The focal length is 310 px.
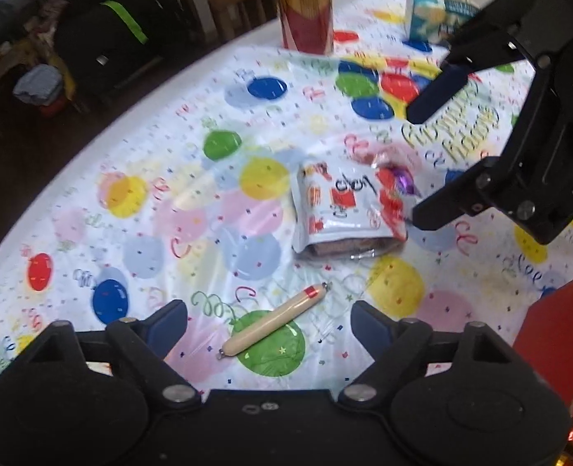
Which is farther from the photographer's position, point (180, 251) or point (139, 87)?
point (139, 87)

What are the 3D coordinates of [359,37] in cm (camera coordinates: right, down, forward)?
(10.8, -28.0, 37.0)

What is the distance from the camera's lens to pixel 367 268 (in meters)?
0.220

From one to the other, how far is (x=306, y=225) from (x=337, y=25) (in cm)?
36.9

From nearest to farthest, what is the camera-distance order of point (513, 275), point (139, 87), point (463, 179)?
1. point (463, 179)
2. point (513, 275)
3. point (139, 87)

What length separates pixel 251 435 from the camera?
0.048 meters

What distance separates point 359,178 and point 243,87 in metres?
0.199

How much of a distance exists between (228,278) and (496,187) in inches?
7.29

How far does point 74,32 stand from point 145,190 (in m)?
1.514

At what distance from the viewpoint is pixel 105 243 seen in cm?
25.1

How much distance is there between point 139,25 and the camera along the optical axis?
1.223 m

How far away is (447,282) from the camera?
8.16 inches

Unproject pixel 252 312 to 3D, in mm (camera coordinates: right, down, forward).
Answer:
(-24, 56, 213)

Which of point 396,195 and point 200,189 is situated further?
point 200,189

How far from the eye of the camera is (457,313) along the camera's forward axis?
0.642 feet

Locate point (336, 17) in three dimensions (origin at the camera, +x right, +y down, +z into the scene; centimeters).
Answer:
(8.6, -34.8, 40.7)

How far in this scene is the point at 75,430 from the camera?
39 millimetres

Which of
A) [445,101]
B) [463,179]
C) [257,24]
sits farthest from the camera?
[257,24]

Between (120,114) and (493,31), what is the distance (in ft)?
5.892

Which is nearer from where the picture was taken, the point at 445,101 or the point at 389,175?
the point at 445,101

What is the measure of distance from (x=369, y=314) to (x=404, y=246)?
119mm

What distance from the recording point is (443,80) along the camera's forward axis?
0.519 ft

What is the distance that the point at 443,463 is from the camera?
0.036 meters
